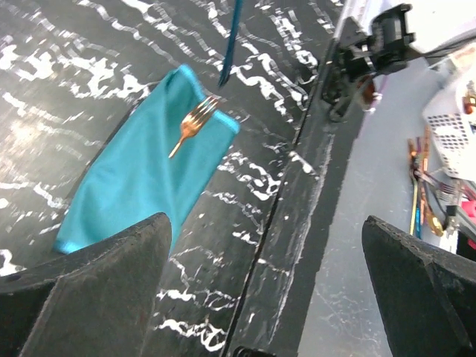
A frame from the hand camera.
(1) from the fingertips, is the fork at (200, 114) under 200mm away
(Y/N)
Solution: N
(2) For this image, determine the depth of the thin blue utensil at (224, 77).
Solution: 443mm
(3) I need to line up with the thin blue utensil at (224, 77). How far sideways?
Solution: left 61mm
